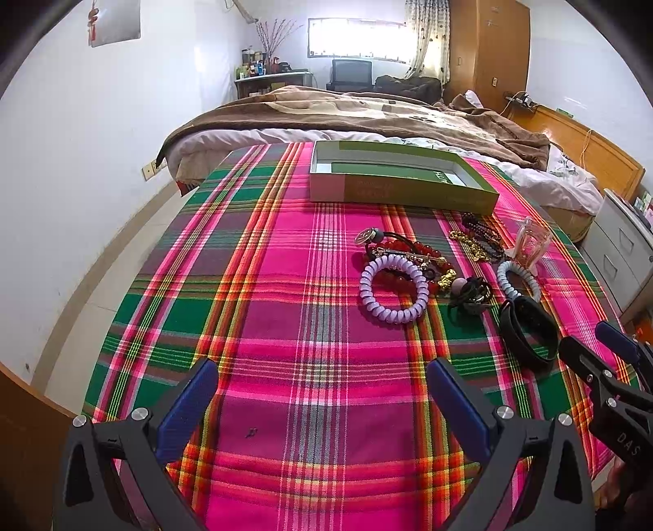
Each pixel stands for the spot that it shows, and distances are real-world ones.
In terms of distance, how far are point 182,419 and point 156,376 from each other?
0.092 metres

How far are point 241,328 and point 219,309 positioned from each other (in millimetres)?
26

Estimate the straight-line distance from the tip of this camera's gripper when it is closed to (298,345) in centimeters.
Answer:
3.1

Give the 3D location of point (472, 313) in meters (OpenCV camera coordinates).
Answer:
(0.114, 0.021, 0.168)

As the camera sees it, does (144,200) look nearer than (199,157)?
No

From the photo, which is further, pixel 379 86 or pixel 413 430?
pixel 379 86

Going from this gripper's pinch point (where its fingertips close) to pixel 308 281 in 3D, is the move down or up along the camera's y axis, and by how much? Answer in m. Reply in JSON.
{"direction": "up", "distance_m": 0.038}

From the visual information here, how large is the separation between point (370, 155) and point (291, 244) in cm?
24.1

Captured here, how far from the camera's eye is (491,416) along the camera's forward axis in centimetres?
6.1

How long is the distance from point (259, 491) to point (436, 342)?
14.4 cm

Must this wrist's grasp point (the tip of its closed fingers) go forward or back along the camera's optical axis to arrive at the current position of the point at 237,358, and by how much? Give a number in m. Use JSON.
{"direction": "forward", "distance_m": 0.020}

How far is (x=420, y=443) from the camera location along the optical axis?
11.3cm

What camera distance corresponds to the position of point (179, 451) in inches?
2.43

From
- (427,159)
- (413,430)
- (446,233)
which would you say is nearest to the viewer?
(413,430)

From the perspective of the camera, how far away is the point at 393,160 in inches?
14.23

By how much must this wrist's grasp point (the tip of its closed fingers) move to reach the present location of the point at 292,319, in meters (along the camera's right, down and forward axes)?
(-0.022, -0.012, 0.041)

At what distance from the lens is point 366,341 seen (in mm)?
159

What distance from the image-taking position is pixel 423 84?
1741 mm

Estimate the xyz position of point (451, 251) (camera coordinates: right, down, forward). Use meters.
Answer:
(0.125, -0.034, 0.222)

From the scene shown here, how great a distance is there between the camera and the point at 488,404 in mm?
68

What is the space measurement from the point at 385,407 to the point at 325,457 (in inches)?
1.75

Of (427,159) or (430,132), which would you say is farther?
(430,132)

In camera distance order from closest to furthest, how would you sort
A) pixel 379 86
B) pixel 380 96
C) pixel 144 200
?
1. pixel 144 200
2. pixel 380 96
3. pixel 379 86

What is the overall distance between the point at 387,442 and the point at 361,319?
8.5 centimetres

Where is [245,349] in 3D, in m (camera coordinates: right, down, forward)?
(-0.051, 0.041, 0.155)

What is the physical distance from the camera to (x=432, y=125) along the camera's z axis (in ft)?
2.794

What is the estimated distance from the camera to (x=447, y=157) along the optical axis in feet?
1.149
